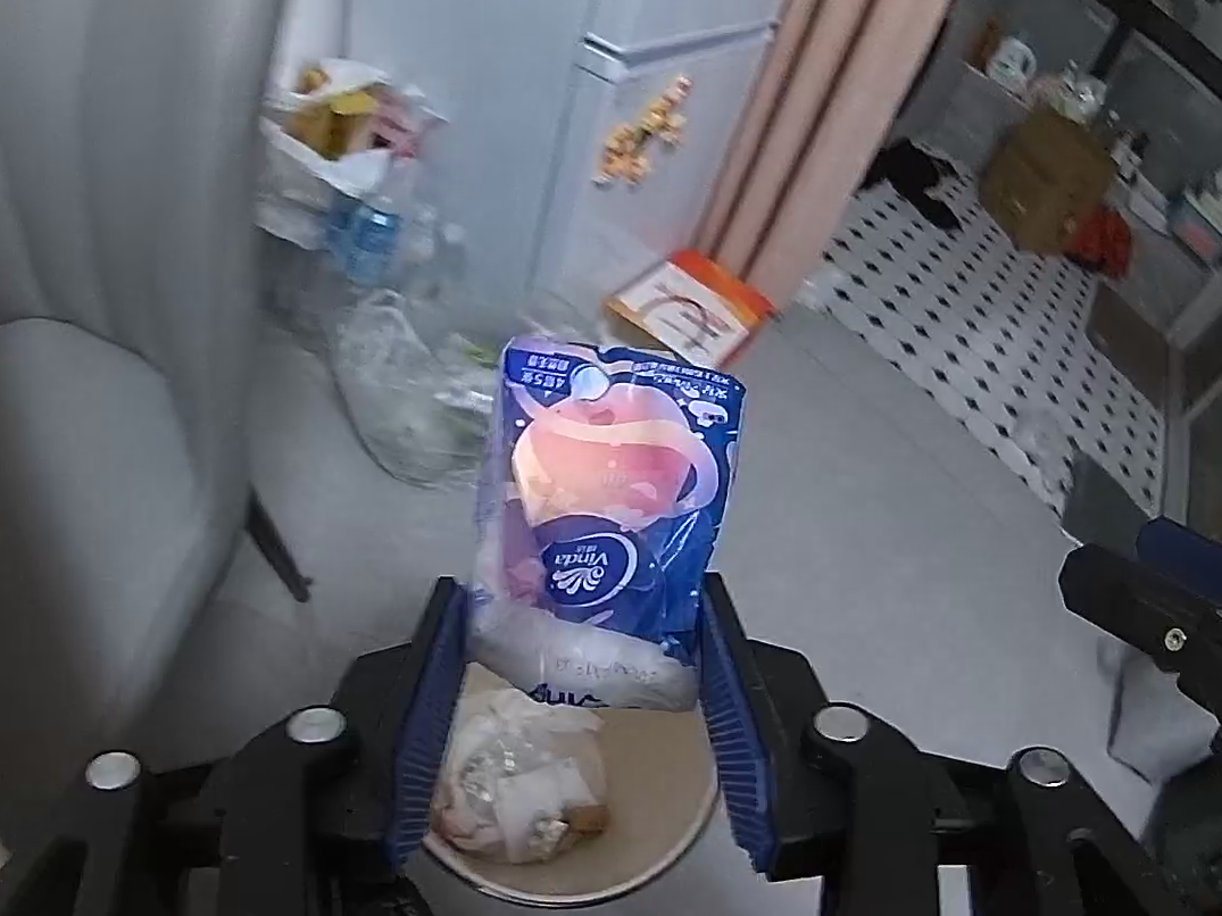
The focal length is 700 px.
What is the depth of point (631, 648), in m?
0.12
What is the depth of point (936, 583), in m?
1.10
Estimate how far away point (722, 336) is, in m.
1.19
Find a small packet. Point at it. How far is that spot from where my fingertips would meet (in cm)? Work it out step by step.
Where the fingertips would meet: pixel (573, 600), depth ~ 13.1 cm
Small packet: pixel (609, 452), depth ~ 12.8 cm
Forward = object depth - fingertip depth = 12.8 - 13.1 = -0.3 cm
Right of the fingertips ~ 0.7 cm
Down from the fingertips ~ -2.9 cm
Distance = sqrt(forward**2 + right**2 + down**2) = sqrt((-0.3)**2 + 0.7**2 + (-2.9)**2) = 3.0 cm
